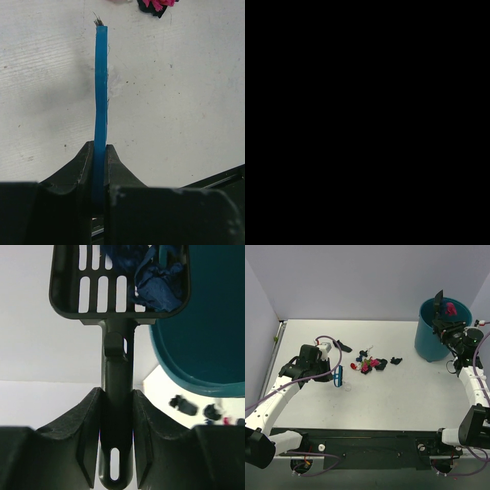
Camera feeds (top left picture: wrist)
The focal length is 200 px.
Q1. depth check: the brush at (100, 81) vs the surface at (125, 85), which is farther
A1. the surface at (125, 85)

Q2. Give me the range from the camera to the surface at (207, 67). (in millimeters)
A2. roughly 345 millimeters

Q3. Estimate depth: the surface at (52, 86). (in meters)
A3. roughly 0.273 meters

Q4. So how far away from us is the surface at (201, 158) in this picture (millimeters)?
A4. roughly 383 millimeters

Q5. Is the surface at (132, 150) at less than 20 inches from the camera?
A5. yes

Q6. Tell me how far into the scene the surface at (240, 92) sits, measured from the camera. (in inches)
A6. roughly 14.9 inches

